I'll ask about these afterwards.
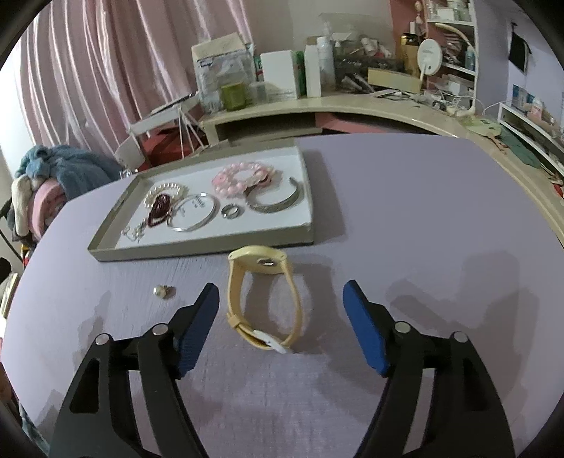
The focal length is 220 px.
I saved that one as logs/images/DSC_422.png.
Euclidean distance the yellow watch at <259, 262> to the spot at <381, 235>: 11.9 cm
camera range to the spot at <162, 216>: 26.8 cm
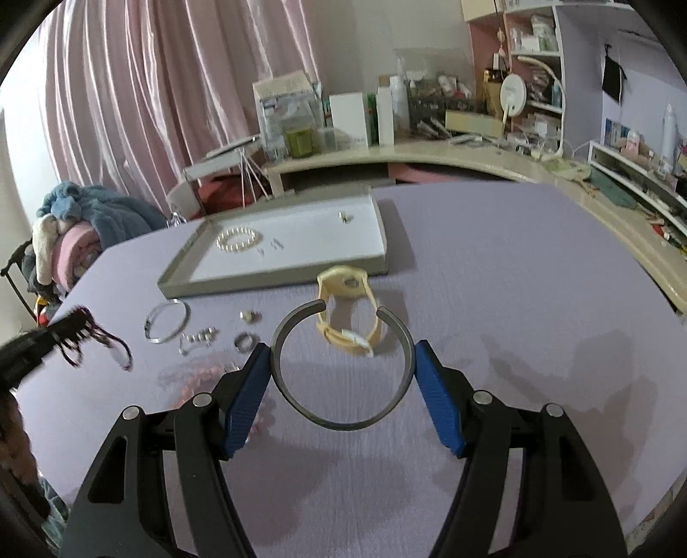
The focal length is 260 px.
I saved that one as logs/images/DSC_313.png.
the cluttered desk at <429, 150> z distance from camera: 70.8 cm
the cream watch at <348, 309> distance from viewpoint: 25.2 cm
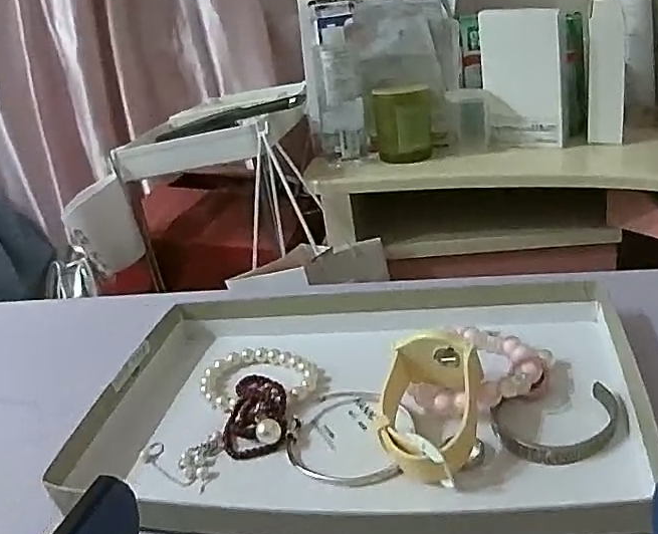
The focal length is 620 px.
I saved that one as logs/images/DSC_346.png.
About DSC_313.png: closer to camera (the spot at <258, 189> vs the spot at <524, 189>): the spot at <524, 189>
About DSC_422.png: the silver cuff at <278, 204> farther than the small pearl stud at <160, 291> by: 5.9 cm
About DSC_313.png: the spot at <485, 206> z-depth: 37.1 cm
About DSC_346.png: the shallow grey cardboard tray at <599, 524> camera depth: 21.6 cm
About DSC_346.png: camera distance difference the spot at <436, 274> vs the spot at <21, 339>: 30.0 cm
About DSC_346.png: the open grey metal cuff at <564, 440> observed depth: 28.5 cm
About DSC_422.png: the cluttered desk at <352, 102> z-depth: 58.7 cm
